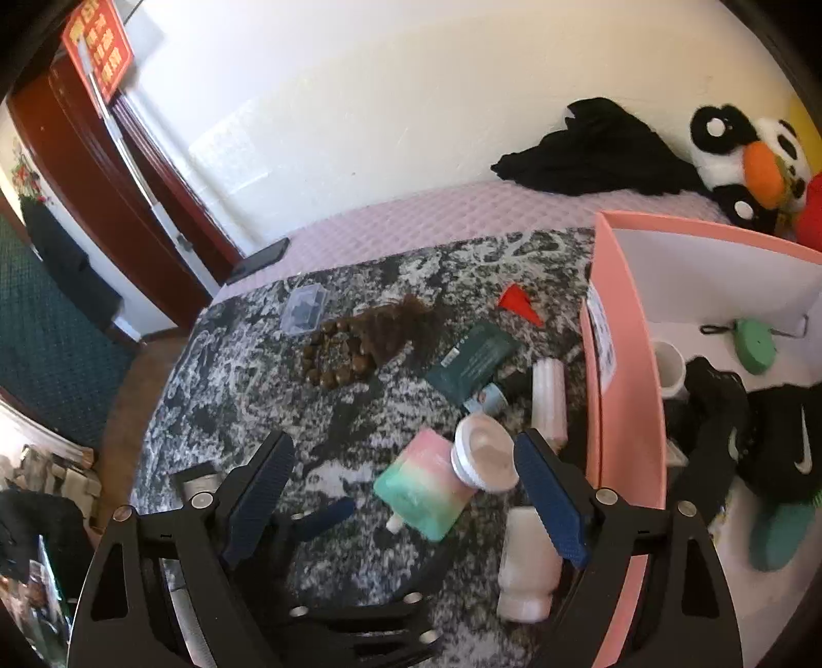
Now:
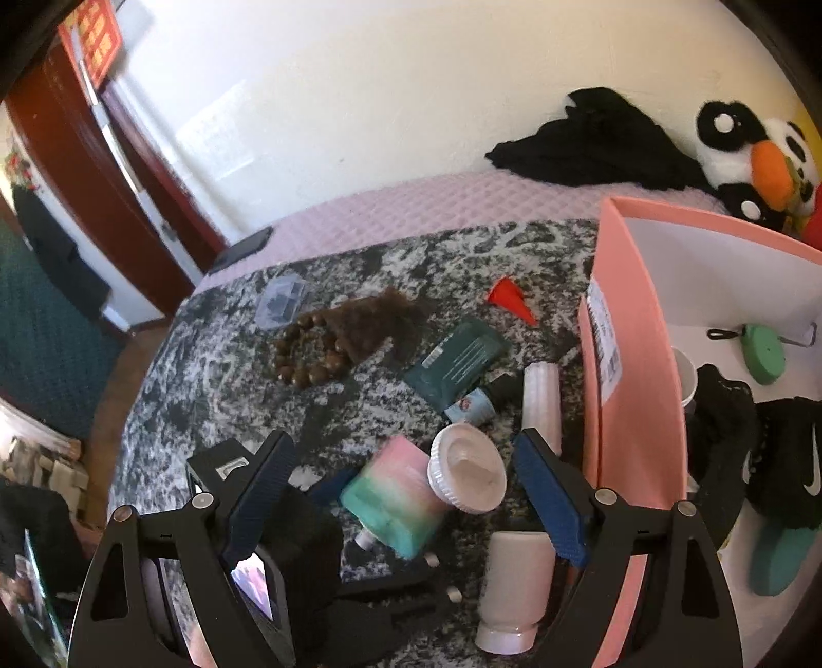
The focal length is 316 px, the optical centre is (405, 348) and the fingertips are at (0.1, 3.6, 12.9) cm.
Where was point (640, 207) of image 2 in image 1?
[628, 219]
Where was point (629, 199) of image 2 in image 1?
[618, 212]
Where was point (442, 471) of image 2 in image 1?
[464, 457]
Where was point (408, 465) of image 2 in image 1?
[432, 454]
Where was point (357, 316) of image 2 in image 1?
[380, 322]
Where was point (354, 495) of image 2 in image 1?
[383, 483]
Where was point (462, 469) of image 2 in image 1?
[482, 453]
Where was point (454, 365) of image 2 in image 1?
[470, 364]
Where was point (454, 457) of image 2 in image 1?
[475, 443]
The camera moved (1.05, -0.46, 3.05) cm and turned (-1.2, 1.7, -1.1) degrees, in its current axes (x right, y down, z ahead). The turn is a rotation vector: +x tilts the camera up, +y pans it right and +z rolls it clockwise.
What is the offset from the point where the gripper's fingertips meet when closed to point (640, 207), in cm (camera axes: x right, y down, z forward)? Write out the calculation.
Same point in image 1: (628, 219)
Lens distortion: too large to triangulate
Depth ≈ 14.6 cm
Right of the camera ≈ 15.1 cm
Down from the camera ≈ -9.1 cm
Offset = (right, down, depth) - fingertips = (15.1, -9.1, 14.6) - (0.1, 3.6, 12.9) = (15.0, -12.7, 1.7) cm
Between the fingers? no
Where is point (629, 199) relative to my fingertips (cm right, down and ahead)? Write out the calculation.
Same point in image 1: (618, 212)
Lens distortion: too large to triangulate
Depth ≈ 14.6 cm
Right of the camera ≈ 14.2 cm
Down from the camera ≈ -9.5 cm
Offset = (right, down, depth) - fingertips = (14.2, -9.5, 14.6) - (0.1, 3.6, 12.9) = (14.1, -13.1, 1.7) cm
Between the fingers? no
